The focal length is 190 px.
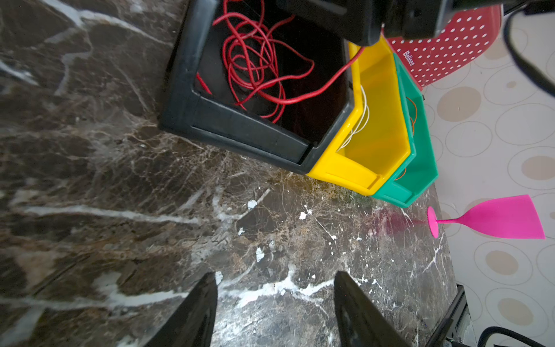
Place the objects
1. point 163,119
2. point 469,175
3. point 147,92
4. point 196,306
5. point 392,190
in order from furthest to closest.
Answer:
1. point 469,175
2. point 392,190
3. point 147,92
4. point 163,119
5. point 196,306

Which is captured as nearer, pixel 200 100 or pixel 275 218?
pixel 200 100

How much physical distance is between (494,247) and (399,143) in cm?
60.6

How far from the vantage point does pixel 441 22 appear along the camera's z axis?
95 mm

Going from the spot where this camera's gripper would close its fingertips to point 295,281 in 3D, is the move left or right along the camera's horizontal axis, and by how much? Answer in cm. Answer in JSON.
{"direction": "right", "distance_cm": 1.9}

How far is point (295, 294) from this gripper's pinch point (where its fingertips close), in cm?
10.0

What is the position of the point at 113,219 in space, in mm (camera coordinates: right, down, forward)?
(-90, 24, 108)

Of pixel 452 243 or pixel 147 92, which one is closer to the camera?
pixel 147 92

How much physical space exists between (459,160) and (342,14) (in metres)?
0.746

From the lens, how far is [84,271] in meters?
0.097

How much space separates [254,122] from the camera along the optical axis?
5.09 inches

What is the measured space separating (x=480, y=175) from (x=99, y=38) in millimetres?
855

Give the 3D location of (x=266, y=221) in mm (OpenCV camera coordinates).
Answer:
(-8, 40, 173)

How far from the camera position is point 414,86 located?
0.312 meters

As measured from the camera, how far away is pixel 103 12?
124 mm

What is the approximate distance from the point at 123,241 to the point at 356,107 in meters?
0.175

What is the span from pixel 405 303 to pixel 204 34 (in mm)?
423

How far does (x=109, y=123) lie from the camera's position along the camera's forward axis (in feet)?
0.377

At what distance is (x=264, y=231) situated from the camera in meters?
0.169

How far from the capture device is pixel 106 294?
100 mm

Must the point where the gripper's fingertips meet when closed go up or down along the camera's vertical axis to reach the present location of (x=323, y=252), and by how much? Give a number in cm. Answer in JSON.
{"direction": "down", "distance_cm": 3.0}

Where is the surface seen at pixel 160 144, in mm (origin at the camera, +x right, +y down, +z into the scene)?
(-77, -18, 130)

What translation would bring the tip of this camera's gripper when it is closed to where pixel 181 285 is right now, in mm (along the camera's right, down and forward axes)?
(-59, 16, 27)

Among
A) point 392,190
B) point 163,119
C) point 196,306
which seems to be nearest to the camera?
point 196,306

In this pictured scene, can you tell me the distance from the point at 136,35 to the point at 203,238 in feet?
0.457

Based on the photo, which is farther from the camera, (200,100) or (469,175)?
(469,175)

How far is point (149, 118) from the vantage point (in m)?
0.129
